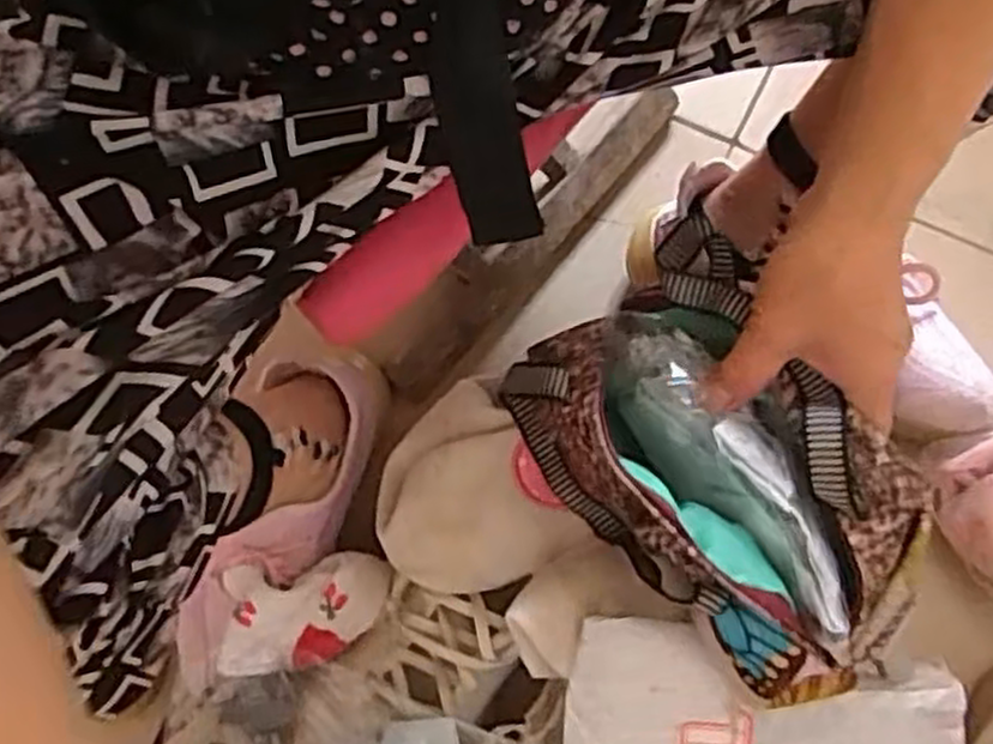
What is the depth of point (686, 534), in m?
0.359
